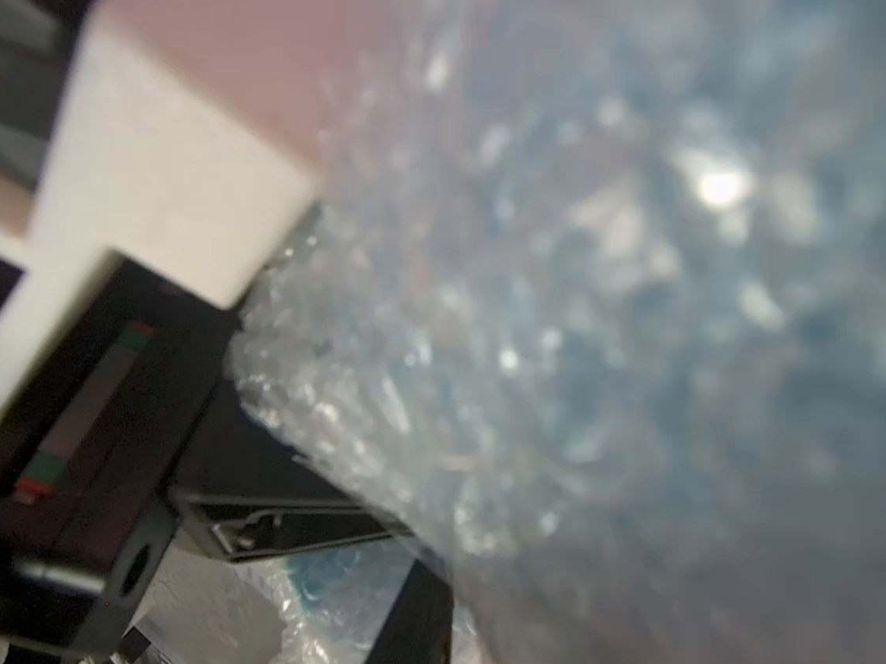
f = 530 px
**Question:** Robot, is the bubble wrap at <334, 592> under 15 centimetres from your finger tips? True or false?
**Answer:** True

